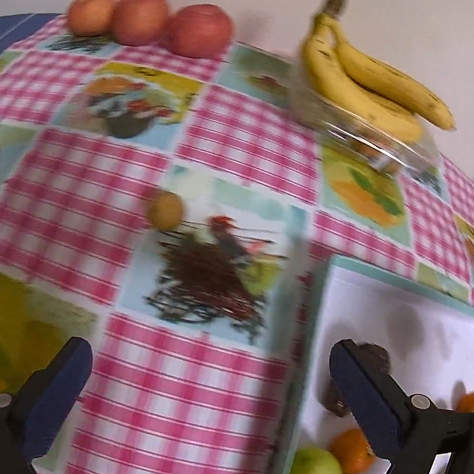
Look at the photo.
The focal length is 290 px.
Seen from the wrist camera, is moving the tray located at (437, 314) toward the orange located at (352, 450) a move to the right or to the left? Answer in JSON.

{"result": "left"}

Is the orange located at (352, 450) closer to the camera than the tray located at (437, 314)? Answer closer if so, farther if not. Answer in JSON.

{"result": "closer"}

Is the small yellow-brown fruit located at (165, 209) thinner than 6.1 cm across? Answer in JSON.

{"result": true}

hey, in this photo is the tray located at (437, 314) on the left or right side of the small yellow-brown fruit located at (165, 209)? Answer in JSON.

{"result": "right"}

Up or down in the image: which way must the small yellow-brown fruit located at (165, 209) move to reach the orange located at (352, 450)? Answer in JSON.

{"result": "down"}

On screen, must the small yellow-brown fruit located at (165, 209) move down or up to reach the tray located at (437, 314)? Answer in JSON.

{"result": "down"}

